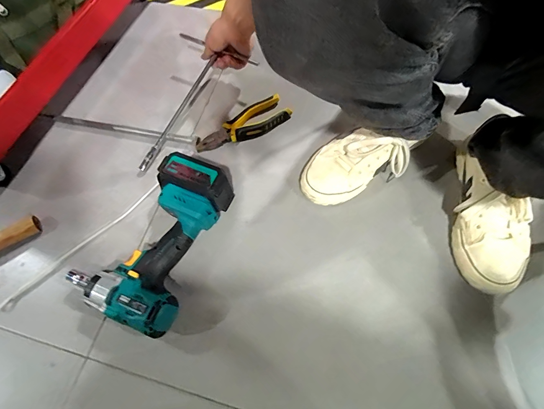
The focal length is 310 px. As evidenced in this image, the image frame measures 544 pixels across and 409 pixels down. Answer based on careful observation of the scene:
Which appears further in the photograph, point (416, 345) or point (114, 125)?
point (114, 125)

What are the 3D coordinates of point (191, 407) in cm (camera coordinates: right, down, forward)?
(-10.1, 25.4, 39.1)

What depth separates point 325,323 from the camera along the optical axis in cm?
44.2

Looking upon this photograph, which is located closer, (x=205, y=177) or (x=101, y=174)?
(x=205, y=177)

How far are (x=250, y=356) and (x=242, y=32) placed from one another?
498mm

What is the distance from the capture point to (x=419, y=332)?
42.3cm

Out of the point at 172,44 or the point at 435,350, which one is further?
the point at 172,44

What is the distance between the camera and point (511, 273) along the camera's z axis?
1.351 feet

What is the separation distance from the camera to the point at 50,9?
1.820 ft

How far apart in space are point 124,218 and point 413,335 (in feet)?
1.544

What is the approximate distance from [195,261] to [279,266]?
13.0 cm

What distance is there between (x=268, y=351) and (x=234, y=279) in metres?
0.112

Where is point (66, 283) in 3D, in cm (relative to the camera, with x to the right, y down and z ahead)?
(-30.8, 11.8, 46.6)

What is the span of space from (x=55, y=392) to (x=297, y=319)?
1.072ft

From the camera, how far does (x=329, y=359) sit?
0.423 metres

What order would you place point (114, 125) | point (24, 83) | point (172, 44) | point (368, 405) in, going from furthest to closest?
1. point (172, 44)
2. point (114, 125)
3. point (24, 83)
4. point (368, 405)

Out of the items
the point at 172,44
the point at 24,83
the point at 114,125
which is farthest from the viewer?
the point at 172,44

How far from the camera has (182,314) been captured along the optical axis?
0.447 m

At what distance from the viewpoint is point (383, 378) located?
40.8cm

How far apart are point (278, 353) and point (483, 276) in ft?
0.968

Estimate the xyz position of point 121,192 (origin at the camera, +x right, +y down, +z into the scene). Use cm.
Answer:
(-26.1, -2.0, 54.1)

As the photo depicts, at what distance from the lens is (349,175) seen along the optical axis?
0.489 metres

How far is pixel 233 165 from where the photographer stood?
1.830ft
